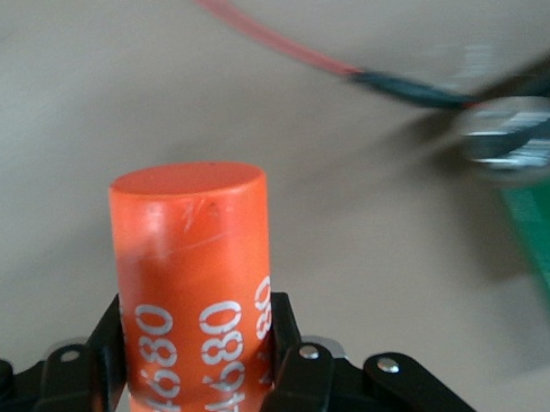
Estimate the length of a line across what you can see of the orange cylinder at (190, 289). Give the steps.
Actual span ≈ 4.2 cm
Endpoints: (120, 293), (269, 286)
Span in pixels = √((269 - 120)² + (293 - 286)²) = 149 px
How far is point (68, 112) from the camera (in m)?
0.25
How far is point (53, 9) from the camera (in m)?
0.23
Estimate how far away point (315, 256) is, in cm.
26.4
